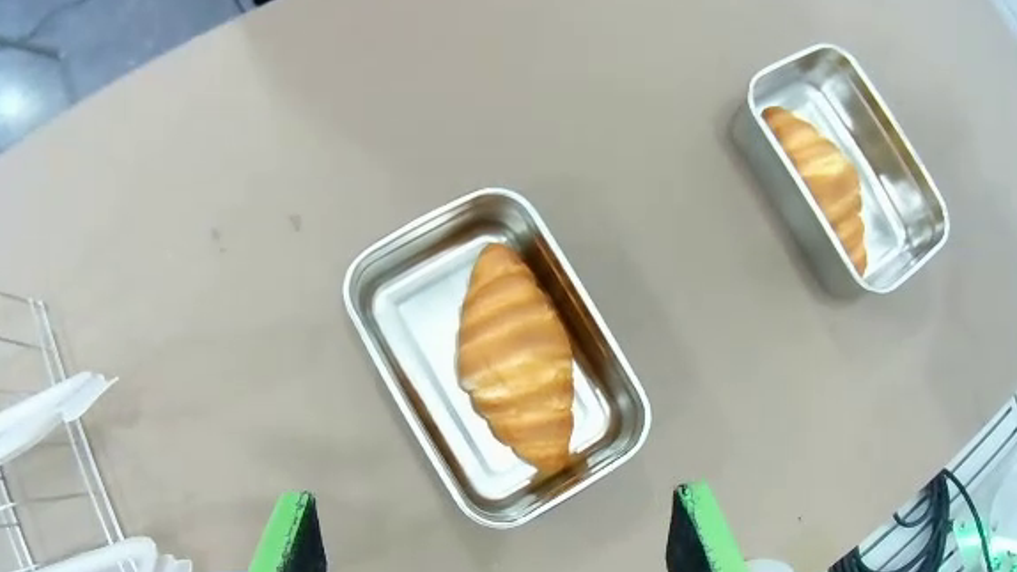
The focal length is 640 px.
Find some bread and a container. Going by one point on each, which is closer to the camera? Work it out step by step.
Bread: pixel (516, 355), depth ≈ 37.6 cm
Container: pixel (819, 84), depth ≈ 46.8 cm
Compare the depths: 37.6 < 46.8
Closer to the camera: bread
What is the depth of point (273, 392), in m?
0.409
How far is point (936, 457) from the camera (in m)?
0.427
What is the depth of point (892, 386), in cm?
43.3
